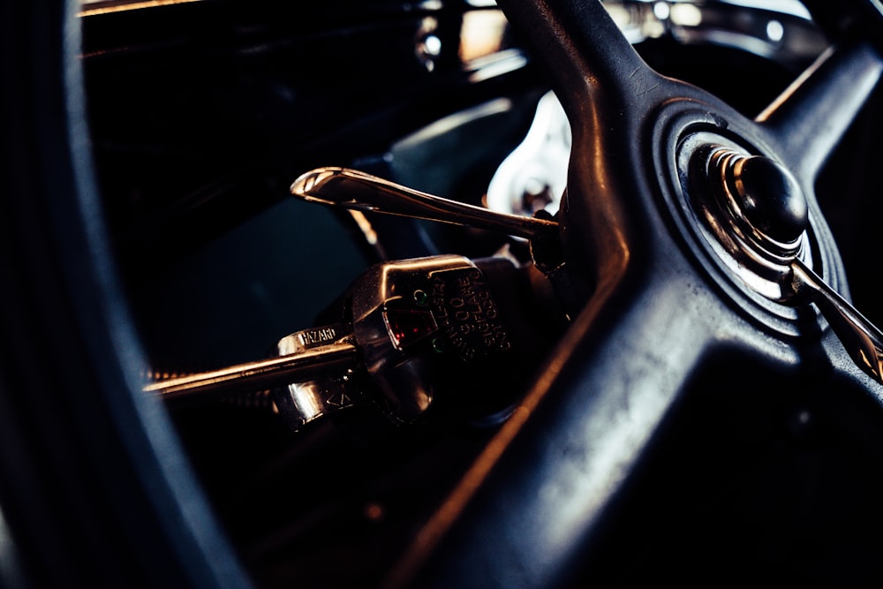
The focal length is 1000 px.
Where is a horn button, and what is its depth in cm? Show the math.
Location: (744, 221)
Endpoints: (675, 117), (804, 314)
Apparent size = sqrt((804 - 675)**2 + (314 - 117)**2) = 235 px
Real size ~ 9.0 cm
Depth = focal length * real size / apparent size = 1000 * 9.0 / 235 = 38.3 cm
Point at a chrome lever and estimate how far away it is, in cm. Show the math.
Location: (410, 202)
Endpoints: (296, 181), (555, 231)
Apparent size = sqrt((555 - 296)**2 + (231 - 181)**2) = 264 px
Real size ~ 9.6 cm
Depth = focal length * real size / apparent size = 1000 * 9.6 / 264 = 36.4 cm
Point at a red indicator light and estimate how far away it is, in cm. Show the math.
Location: (408, 325)
Endpoints: (387, 326), (437, 325)
Apparent size = sqrt((437 - 387)**2 + (326 - 325)**2) = 50 px
Real size ~ 1.8 cm
Depth = focal length * real size / apparent size = 1000 * 1.8 / 50 = 36.0 cm
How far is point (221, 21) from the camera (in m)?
0.502
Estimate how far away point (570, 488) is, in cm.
30.8
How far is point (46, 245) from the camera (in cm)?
26.1
